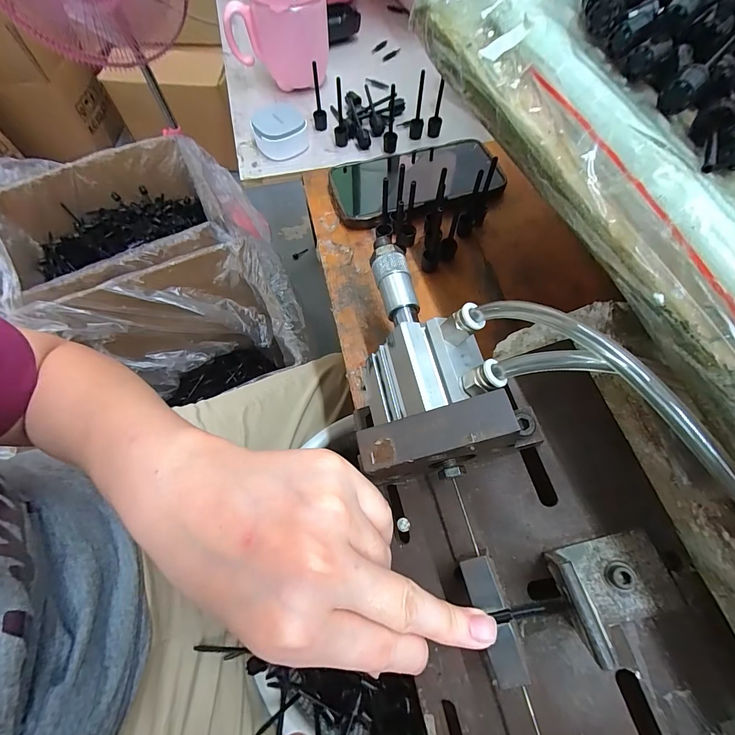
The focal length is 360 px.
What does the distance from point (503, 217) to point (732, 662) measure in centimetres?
33.9

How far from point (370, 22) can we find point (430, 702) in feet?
2.332

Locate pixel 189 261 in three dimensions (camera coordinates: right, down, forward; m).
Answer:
(-0.331, -0.196, 0.672)

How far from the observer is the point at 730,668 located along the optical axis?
0.157 meters

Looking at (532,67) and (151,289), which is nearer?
(532,67)

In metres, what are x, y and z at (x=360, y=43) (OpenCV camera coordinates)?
(-0.009, -0.434, 0.485)

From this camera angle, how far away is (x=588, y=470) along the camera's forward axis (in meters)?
0.199

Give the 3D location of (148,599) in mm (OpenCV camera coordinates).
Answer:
(-182, 193, 301)

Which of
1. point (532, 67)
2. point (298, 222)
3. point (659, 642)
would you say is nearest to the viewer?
point (659, 642)

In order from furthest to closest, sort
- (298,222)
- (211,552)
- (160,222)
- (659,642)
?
(298,222) → (160,222) → (659,642) → (211,552)

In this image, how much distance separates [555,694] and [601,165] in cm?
24.3

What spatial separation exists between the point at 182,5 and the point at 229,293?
60.7 centimetres

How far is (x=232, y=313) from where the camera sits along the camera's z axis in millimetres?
762

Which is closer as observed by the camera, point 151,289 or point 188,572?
point 188,572

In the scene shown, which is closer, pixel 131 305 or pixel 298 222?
pixel 131 305

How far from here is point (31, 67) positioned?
1.141 metres

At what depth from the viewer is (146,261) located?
26.92 inches

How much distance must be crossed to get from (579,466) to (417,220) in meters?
0.252

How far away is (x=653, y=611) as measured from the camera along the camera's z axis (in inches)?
6.55

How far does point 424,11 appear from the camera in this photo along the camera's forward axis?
24.3cm

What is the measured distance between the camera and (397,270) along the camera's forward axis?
235 millimetres

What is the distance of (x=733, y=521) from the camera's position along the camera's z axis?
18.5 centimetres

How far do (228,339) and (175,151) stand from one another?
447 millimetres
